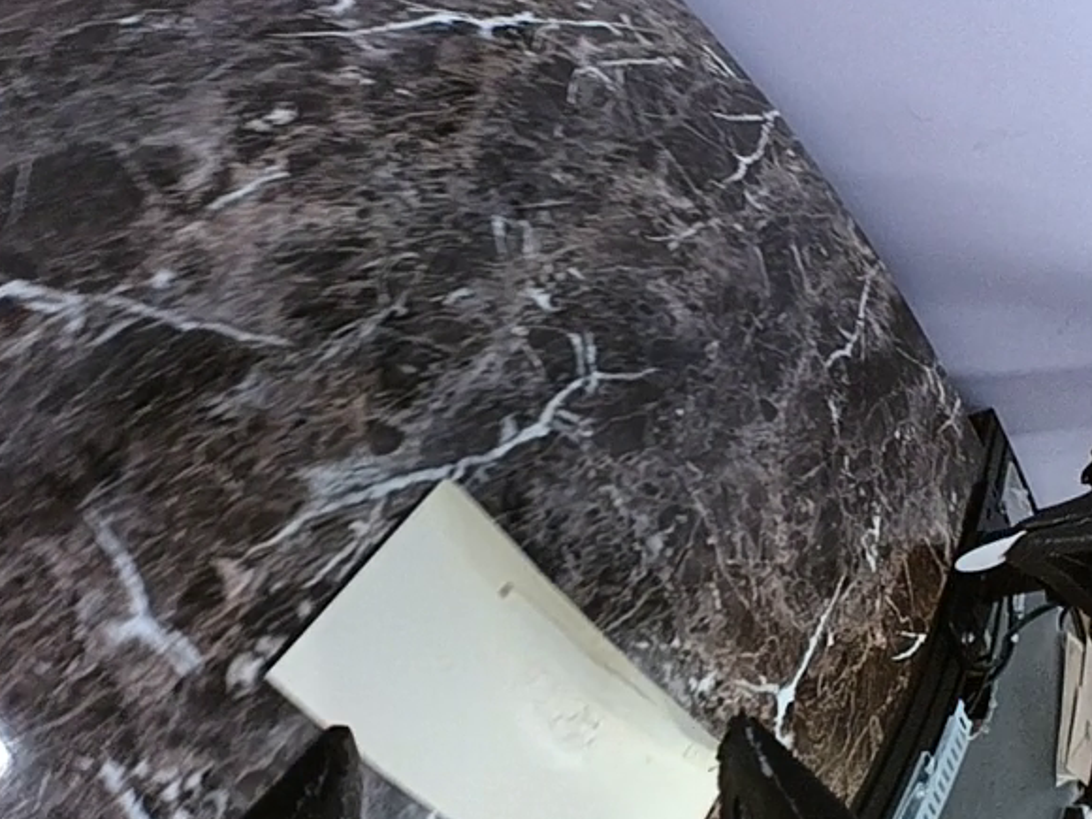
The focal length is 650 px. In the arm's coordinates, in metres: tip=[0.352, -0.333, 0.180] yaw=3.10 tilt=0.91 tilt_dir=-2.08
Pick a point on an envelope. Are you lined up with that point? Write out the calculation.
Envelope: pixel (488, 682)
Spot straight below the gripper: (333, 688)
Error right in the picture ~ 0.063 m
Error up in the picture ~ 0.004 m
Picture right, in the arm's axes = (cos(yaw), sin(yaw)) = (cos(3.10), sin(3.10)) = (-0.999, 0.042)
Picture up, in the arm's axes = (-sin(yaw), cos(yaw)) = (-0.042, -0.999)
Move = error right * picture right + error up * picture up = 0.063 * (-0.999, 0.042) + 0.004 * (-0.042, -0.999) = (-0.063, -0.001) m
New position = tip + move = (0.352, -0.333) + (-0.063, -0.001) = (0.289, -0.334) m
Distance to move = sqrt((-0.063)**2 + (-0.001)**2) = 0.063 m
Lined up (within 0.02 m)? 0.063 >= 0.02, so no
